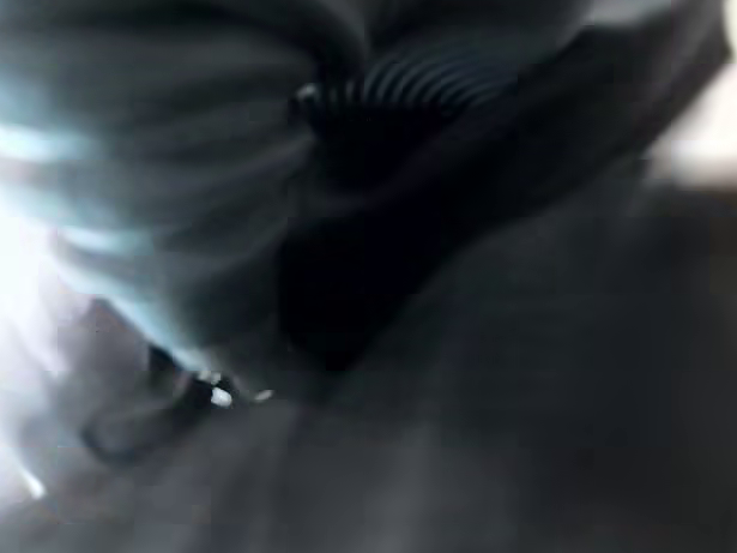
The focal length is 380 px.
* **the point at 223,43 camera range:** 78mm
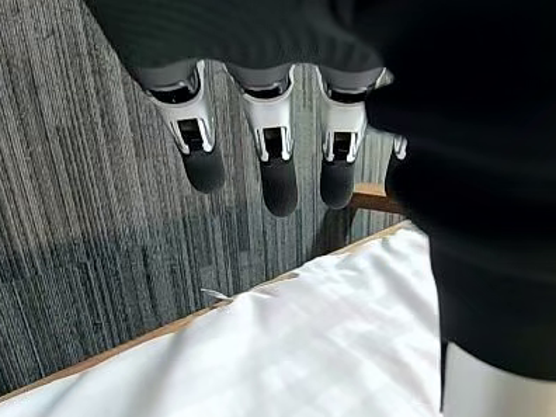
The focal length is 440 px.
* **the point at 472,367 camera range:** 65mm
